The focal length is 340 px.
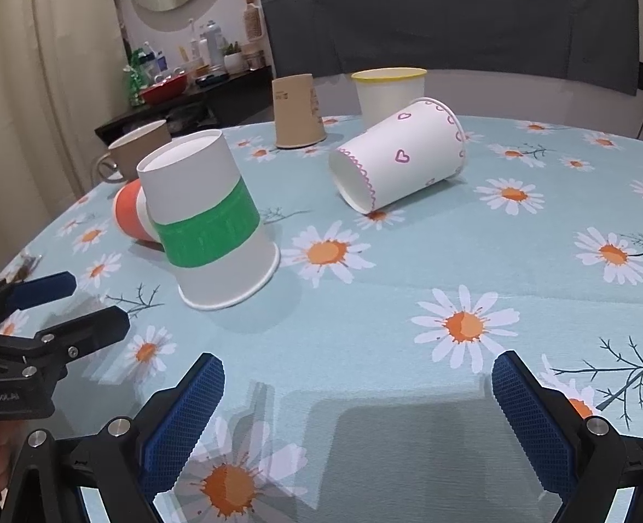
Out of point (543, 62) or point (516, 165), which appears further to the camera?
point (543, 62)

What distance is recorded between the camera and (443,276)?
185 millimetres

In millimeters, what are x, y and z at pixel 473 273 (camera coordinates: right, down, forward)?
(88, 7, 182)

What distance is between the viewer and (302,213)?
0.27 m

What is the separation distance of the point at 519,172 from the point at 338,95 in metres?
0.85

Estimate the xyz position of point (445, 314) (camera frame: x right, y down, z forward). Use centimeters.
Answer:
(6.3, 2.7, 16.3)

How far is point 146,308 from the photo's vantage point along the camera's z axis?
0.21 meters

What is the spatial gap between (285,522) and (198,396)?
2.41 inches

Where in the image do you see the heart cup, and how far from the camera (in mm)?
(399, 160), 220 mm

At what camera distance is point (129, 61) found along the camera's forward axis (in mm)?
1055

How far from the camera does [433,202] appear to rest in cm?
25.1

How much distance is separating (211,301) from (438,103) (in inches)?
8.49

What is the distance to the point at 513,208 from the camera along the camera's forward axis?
225mm

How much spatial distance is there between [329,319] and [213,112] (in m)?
0.85

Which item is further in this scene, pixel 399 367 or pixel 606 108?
pixel 606 108

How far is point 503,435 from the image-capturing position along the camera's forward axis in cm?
10.7

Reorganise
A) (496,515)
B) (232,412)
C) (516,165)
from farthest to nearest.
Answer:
(516,165), (232,412), (496,515)

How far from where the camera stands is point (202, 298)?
0.20 metres
